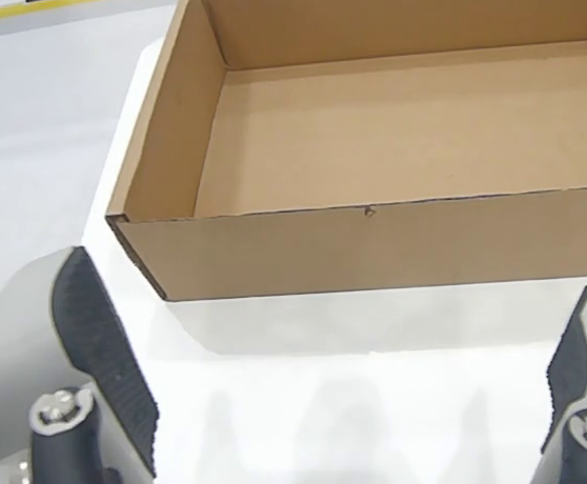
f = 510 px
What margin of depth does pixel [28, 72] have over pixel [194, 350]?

roughly 1326 millimeters

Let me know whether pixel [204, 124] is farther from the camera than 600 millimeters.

no

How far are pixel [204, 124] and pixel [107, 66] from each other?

roughly 1386 millimeters

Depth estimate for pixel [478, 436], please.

roughly 206 millimeters

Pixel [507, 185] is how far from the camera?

roughly 282 millimeters

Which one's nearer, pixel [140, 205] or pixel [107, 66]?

pixel [140, 205]

